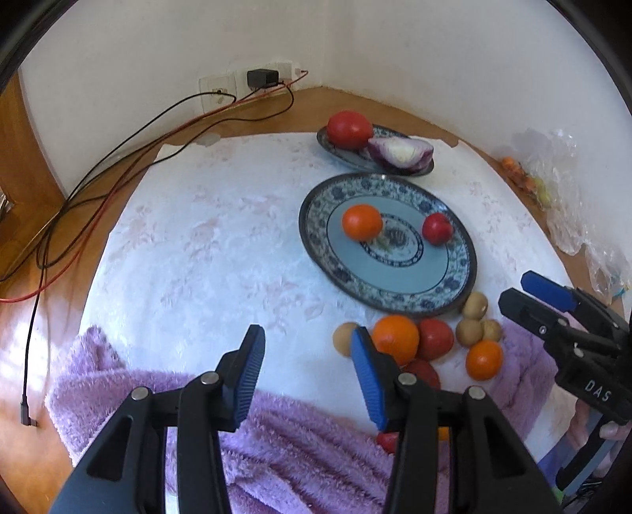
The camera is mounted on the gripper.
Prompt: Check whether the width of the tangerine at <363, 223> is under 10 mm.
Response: No.

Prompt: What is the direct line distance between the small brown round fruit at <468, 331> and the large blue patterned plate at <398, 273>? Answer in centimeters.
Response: 7.8 cm.

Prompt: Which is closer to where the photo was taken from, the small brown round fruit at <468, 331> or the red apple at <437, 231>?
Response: The small brown round fruit.

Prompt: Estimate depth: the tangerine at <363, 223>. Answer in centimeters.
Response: 19.0 cm.

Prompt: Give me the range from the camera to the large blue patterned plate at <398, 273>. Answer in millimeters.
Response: 195 mm.

